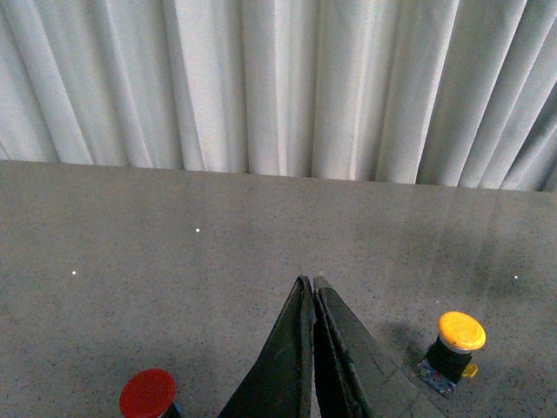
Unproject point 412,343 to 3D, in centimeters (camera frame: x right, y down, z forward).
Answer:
(14.1, 13.6, 36.3)

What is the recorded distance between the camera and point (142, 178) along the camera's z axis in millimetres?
699

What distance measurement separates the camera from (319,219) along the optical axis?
57.6 cm

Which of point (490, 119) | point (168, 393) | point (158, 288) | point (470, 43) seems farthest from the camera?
point (490, 119)

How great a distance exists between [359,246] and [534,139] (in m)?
0.412

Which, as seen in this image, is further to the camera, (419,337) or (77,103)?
(77,103)

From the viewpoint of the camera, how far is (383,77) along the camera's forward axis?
60.7 centimetres

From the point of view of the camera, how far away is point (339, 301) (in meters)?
0.087

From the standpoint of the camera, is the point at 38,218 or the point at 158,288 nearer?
the point at 158,288

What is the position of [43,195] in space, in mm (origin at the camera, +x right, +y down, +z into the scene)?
(-431, -34, 633)

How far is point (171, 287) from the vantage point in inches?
16.90

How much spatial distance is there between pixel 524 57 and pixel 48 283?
0.753 metres

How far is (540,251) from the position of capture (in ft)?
1.676

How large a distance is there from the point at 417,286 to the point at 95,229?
47.7cm

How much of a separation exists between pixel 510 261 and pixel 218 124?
53.4cm

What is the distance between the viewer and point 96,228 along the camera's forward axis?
1.773 feet

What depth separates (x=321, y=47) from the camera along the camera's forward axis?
0.580 meters
